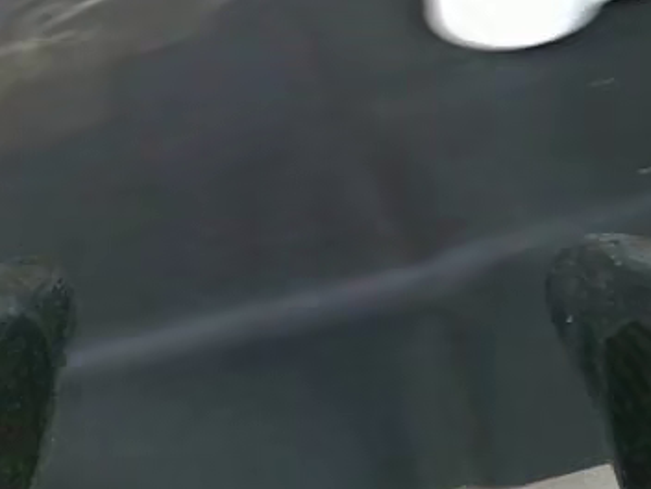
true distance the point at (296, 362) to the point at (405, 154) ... 7.9 centimetres
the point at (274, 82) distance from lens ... 28.5 centimetres
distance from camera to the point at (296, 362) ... 22.1 centimetres
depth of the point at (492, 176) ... 24.1 centimetres
